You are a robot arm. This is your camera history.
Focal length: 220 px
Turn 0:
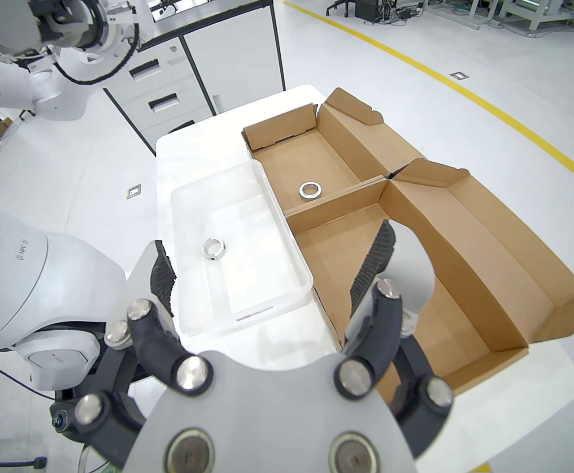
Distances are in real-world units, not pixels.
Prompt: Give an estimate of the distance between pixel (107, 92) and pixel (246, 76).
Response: 57.7 centimetres

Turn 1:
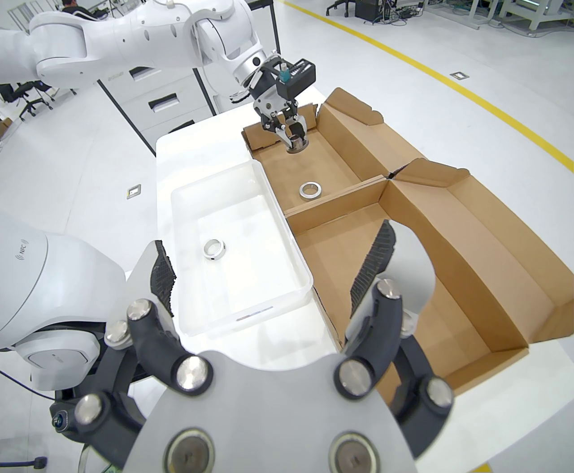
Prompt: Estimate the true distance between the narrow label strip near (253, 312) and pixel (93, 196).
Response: 209.4 centimetres

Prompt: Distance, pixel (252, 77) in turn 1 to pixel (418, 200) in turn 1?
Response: 38.9 centimetres

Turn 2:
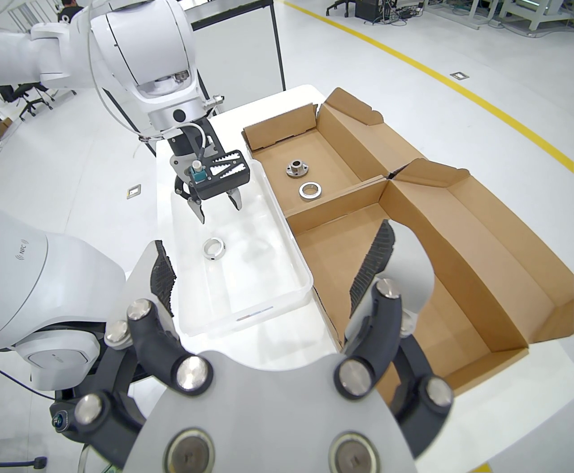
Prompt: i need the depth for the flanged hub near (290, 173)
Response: 53.4 centimetres

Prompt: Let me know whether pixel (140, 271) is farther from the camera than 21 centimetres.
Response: no

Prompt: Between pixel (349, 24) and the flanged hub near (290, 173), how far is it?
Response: 366.0 centimetres

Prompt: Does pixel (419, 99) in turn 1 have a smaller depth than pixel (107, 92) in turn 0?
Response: no

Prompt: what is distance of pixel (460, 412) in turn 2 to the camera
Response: 25.7 centimetres

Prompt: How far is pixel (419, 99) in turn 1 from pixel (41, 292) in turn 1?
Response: 237.8 centimetres

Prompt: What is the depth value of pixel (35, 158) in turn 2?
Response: 245.1 centimetres

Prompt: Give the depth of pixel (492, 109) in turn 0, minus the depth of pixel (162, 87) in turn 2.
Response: 119.9 centimetres

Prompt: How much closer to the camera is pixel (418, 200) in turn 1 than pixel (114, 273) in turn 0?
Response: 10.5 centimetres

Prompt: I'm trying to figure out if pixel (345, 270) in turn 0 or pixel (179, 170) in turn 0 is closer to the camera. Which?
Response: pixel (345, 270) in turn 0

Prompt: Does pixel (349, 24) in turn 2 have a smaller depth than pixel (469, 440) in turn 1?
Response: no

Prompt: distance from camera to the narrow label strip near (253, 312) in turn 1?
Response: 31.6 centimetres

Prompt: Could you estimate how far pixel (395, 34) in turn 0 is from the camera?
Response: 241.2 centimetres

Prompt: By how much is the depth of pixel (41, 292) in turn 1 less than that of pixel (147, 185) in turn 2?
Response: 131.8 centimetres

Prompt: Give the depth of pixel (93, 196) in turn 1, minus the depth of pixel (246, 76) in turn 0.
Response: 79.3 centimetres

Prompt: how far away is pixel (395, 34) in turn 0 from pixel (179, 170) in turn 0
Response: 328.8 centimetres

